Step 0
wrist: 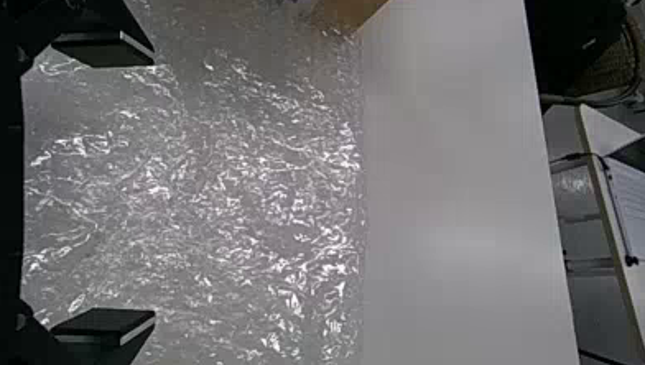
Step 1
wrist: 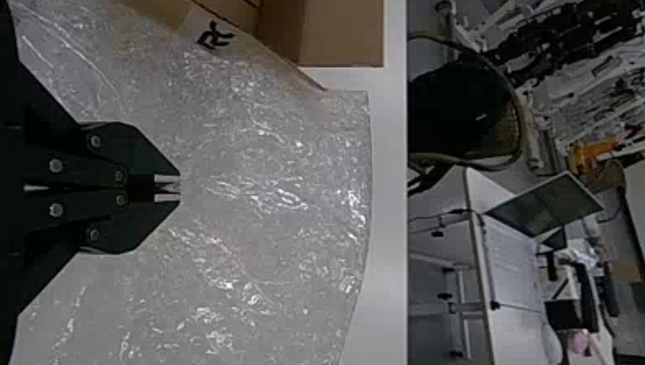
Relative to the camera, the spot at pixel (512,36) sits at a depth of 264.2 cm.
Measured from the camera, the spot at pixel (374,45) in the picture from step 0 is 32.8 cm away.
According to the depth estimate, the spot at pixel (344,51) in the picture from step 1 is 34.5 cm from the camera.
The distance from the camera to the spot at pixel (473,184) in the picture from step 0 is 35.5 cm.
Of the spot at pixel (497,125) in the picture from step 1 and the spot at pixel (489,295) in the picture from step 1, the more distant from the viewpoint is the spot at pixel (497,125) in the picture from step 1.
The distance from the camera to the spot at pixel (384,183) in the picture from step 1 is 52.9 cm.
